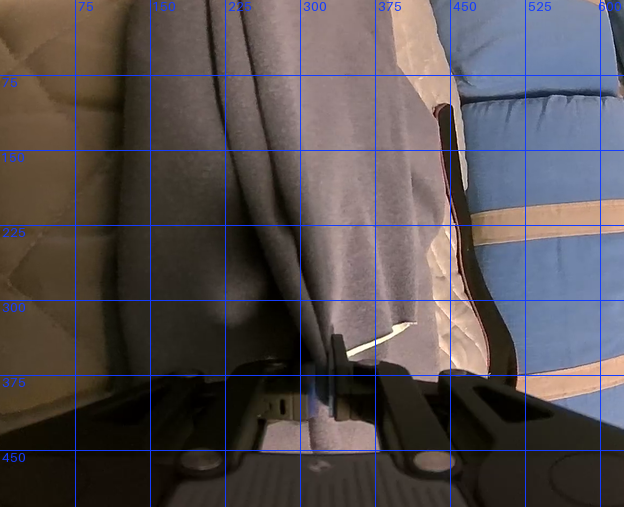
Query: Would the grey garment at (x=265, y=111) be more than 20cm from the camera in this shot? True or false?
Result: False.
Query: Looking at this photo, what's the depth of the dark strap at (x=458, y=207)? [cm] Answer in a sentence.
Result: Along the camera's viewing axis, the dark strap at (x=458, y=207) is 44.6cm out.
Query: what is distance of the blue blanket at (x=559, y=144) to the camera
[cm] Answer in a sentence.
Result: From the look of it, the blue blanket at (x=559, y=144) is 46.1cm from the camera.
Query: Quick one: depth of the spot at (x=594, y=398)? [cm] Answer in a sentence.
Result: The distance between the camera and the spot at (x=594, y=398) comes out to 42.8cm.
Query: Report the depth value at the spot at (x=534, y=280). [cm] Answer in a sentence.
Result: The photo places the spot at (x=534, y=280) at a depth of 46.6cm.
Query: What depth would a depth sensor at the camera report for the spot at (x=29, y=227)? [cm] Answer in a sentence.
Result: Relative to the camera, the spot at (x=29, y=227) sits at a depth of 10.2cm.
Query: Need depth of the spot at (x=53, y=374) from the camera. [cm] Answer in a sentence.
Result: From the look of it, the spot at (x=53, y=374) is 10.5cm from the camera.
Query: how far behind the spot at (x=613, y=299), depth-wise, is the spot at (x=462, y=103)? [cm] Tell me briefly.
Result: Depth-wise, the spot at (x=462, y=103) exceeds the spot at (x=613, y=299) by 11.9cm.
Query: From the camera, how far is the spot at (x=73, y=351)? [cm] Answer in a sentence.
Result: The z-distance from the camera to the spot at (x=73, y=351) is 11.2cm.
